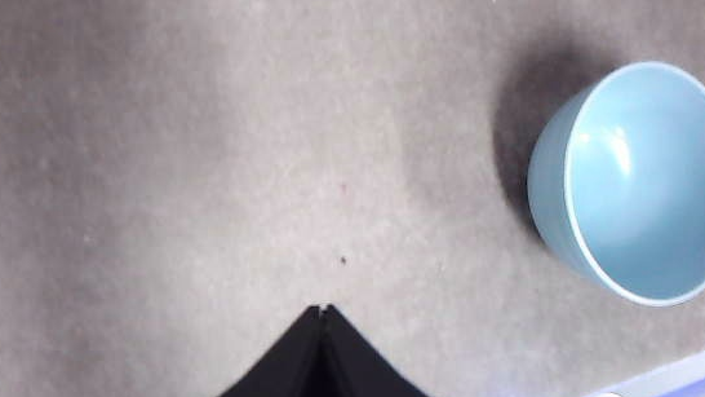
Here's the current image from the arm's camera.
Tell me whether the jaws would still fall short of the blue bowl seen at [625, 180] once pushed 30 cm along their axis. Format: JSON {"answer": false}
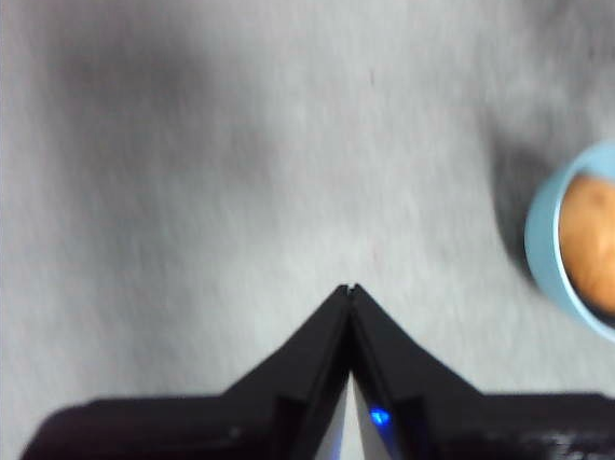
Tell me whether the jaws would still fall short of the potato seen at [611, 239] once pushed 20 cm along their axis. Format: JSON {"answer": false}
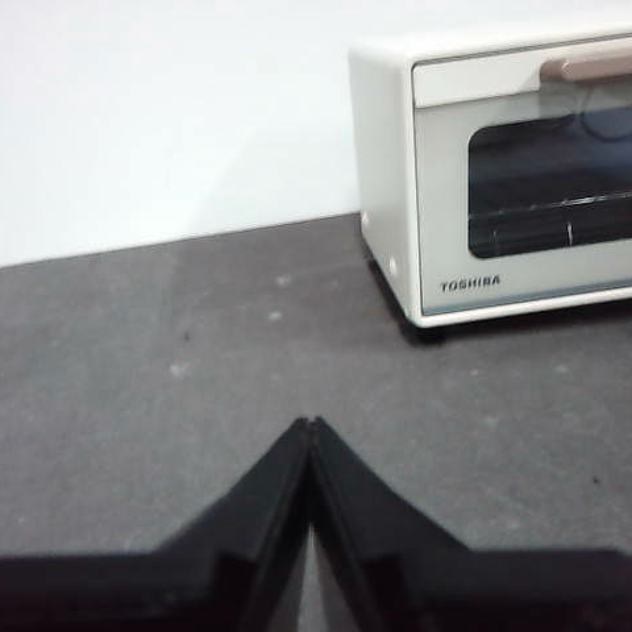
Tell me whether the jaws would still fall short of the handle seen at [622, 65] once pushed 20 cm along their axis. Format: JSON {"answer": true}
